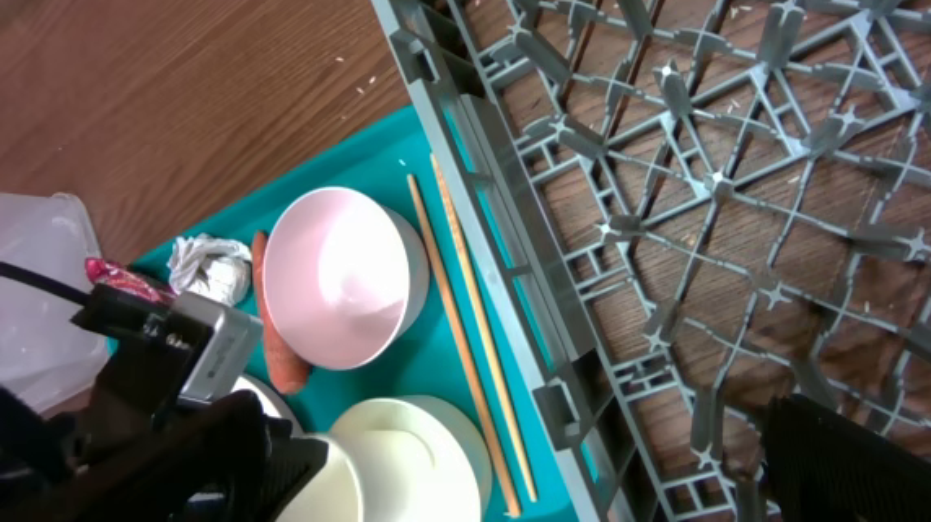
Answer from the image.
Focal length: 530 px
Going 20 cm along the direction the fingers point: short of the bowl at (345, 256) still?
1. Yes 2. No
1
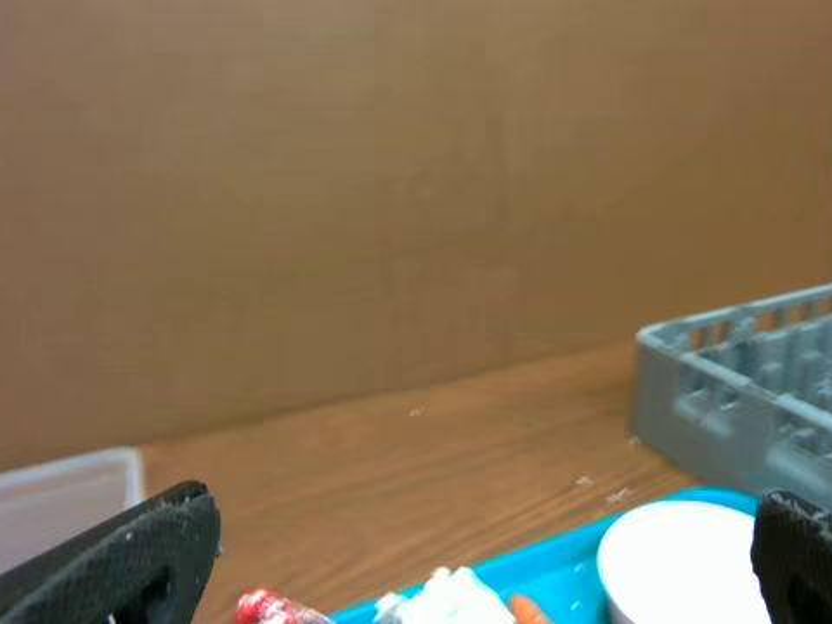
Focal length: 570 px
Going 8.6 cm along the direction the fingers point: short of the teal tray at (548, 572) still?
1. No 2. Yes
2
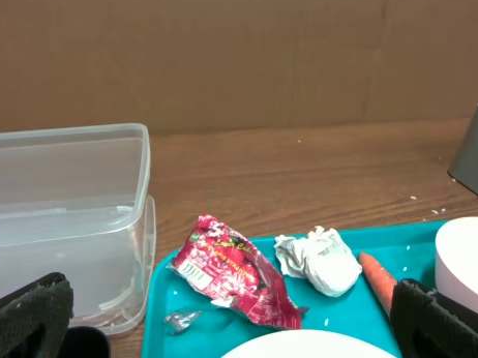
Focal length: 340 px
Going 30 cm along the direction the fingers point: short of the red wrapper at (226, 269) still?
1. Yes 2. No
2
